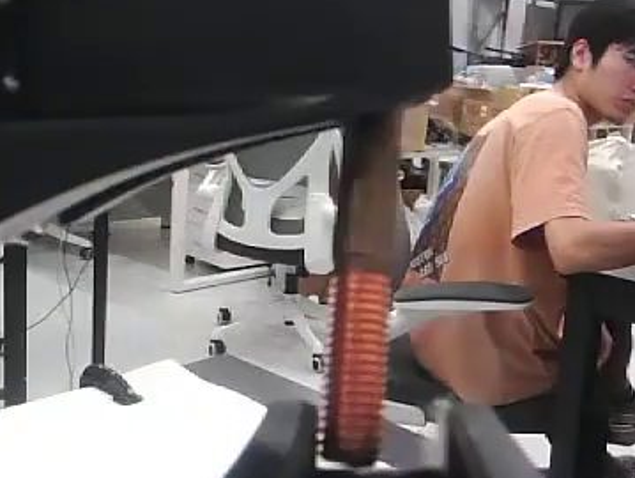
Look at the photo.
What's the distance to the spot at x=464, y=215 from the camera position, in feet? Just the number.
Answer: 5.0
Say which is nearer to the lens: the spot at x=89, y=133 or the spot at x=211, y=238.
Answer: spot at x=89, y=133
Is it more than 4 ft from the camera to the spot at x=147, y=353? True or false?
Answer: True
